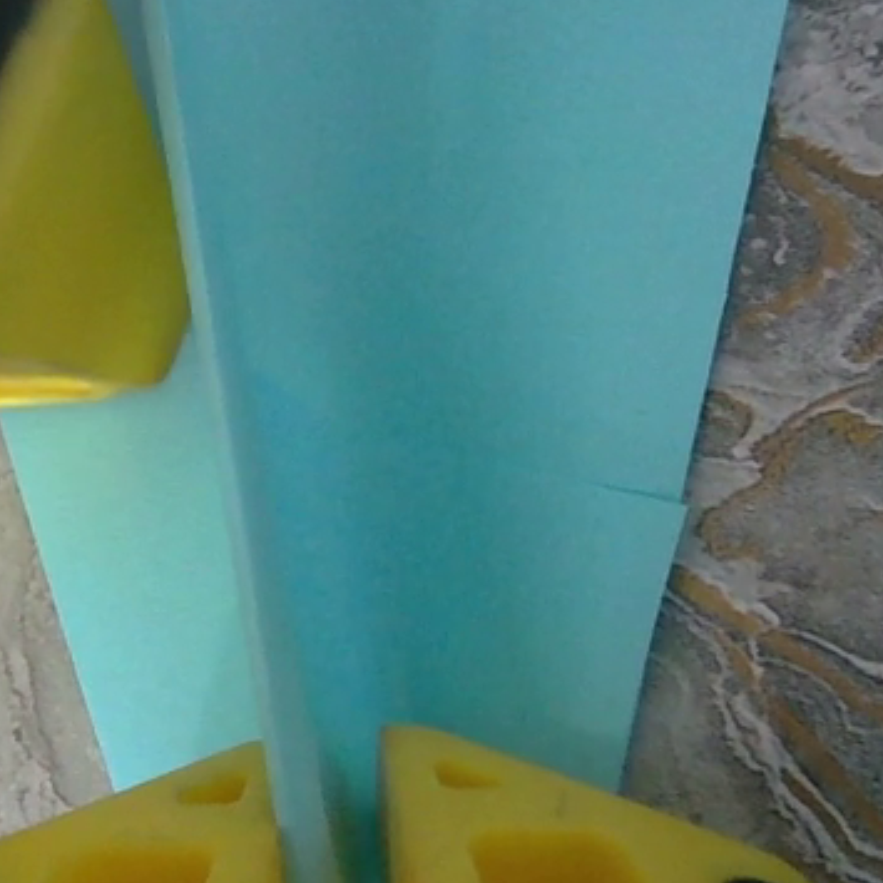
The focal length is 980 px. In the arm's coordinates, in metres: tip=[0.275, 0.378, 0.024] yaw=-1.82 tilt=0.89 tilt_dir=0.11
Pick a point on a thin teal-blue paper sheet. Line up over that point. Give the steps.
Thin teal-blue paper sheet: at (461, 50)
Going straight down, the gripper lands at: (362, 781)
Error right in the picture ≈ 0.018 m
Error up in the picture ≈ 0.081 m
Picture right, in the arm's axes = (cos(yaw), sin(yaw)) = (cos(-1.82), sin(-1.82)) = (-0.247, -0.969)
Picture up, in the arm's axes = (-sin(yaw), cos(yaw)) = (0.969, -0.247)
Move = error right × picture right + error up × picture up = 0.018 × (-0.247, -0.969) + 0.081 × (0.969, -0.247) = (0.074, -0.037) m
Goal = tip + move = (0.275, 0.378) + (0.074, -0.037) = (0.349, 0.341) m
Distance to move = √(0.074² + (-0.037)²) = 0.083 m
Lined up to begin with (within 0.02 m)? 0.083 ≥ 0.02, so no
